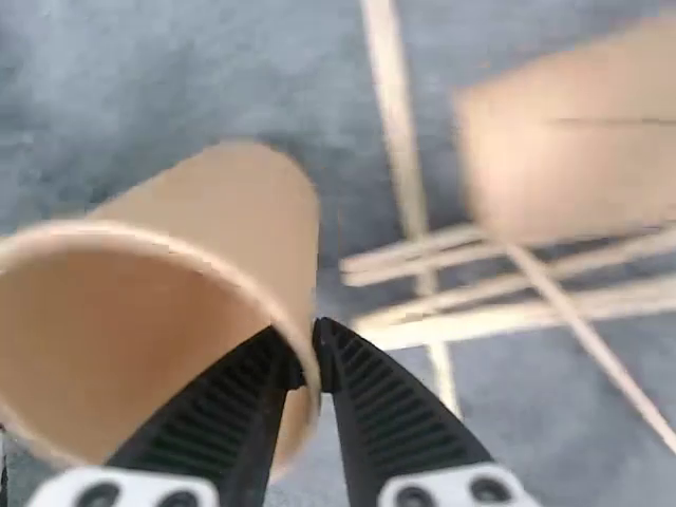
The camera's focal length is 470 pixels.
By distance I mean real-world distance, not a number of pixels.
Euclidean point (x=380, y=228)–point (x=38, y=488):
211 millimetres
range point (x=246, y=449) to point (x=518, y=209):
100 millimetres
point (x=38, y=488) range from camera:
232 millimetres
point (x=609, y=70) ↔ point (x=323, y=442) distance:
188 millimetres
nearer the camera, point (x=246, y=449) or point (x=323, y=442):
point (x=246, y=449)
point (x=380, y=228) camera depth:
193 millimetres
